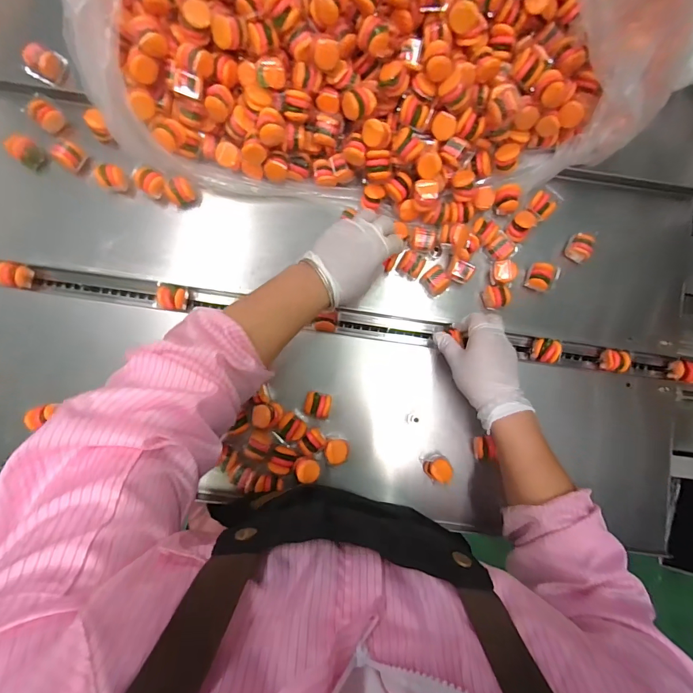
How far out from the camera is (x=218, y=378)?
345 millimetres

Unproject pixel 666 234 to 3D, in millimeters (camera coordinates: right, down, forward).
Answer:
(595, -206, 721)

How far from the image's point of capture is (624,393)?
0.72 m

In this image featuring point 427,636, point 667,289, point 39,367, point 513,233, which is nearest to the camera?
point 427,636

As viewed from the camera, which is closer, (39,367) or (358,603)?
(358,603)

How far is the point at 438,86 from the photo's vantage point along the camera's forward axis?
471 mm

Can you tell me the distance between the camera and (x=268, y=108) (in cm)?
47.1

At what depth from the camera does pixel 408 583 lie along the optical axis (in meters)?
0.28

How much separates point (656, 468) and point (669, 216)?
461 mm

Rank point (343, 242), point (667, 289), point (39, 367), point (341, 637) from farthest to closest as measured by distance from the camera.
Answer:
point (39, 367)
point (667, 289)
point (343, 242)
point (341, 637)

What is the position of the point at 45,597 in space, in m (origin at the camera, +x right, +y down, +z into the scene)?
(-0.154, 0.129, 0.204)

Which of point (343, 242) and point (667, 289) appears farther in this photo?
point (667, 289)

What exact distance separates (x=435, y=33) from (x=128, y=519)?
567mm

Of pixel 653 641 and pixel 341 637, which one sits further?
pixel 653 641

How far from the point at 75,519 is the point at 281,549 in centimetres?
13.1

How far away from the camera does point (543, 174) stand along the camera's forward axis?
1.707 feet

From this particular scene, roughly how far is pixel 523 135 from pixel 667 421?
0.45m

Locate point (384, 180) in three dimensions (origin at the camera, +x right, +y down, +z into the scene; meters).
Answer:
(0.049, -0.209, 0.508)

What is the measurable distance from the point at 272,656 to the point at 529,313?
3.232 ft

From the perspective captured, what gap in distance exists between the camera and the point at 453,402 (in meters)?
0.54

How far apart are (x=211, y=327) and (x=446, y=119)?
14.84 inches

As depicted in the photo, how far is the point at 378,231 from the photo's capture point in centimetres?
44.3

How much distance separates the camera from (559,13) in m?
0.47
